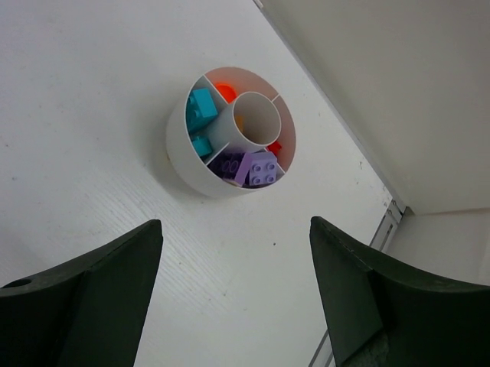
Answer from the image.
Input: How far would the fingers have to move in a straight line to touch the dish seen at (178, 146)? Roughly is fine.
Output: 0.21 m
